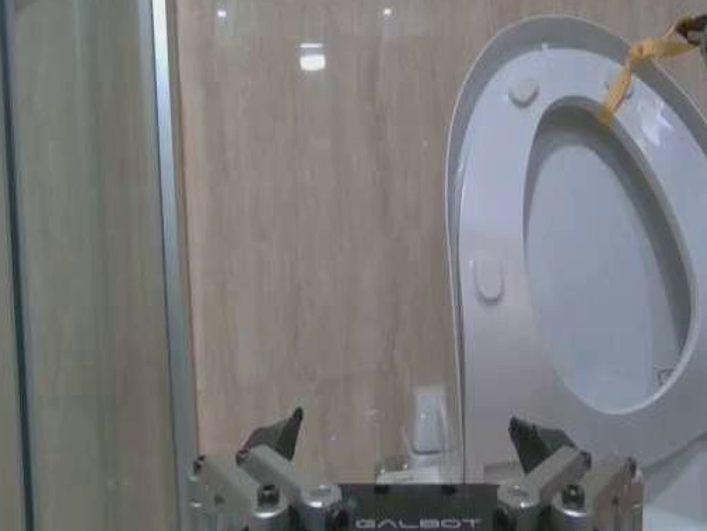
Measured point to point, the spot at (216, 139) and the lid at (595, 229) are 66 cm apart.
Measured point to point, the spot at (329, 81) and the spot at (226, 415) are 50 cm apart.
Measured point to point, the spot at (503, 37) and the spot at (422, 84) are 27 cm apart.
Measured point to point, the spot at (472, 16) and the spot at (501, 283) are 52 cm apart.
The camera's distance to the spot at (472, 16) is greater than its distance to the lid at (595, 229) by 28 cm.
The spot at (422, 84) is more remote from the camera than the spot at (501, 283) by 36 cm.
